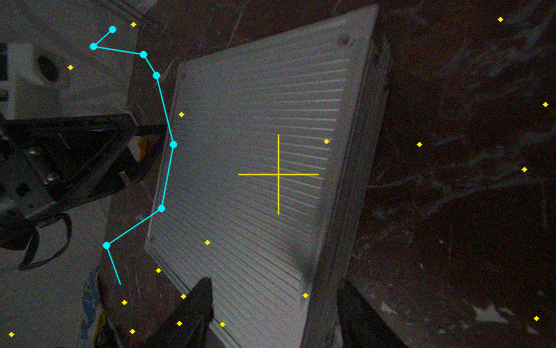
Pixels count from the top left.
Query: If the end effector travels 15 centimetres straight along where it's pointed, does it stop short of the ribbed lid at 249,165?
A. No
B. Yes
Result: A. No
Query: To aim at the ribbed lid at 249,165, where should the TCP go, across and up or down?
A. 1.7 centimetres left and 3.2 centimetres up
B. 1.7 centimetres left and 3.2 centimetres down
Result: A. 1.7 centimetres left and 3.2 centimetres up
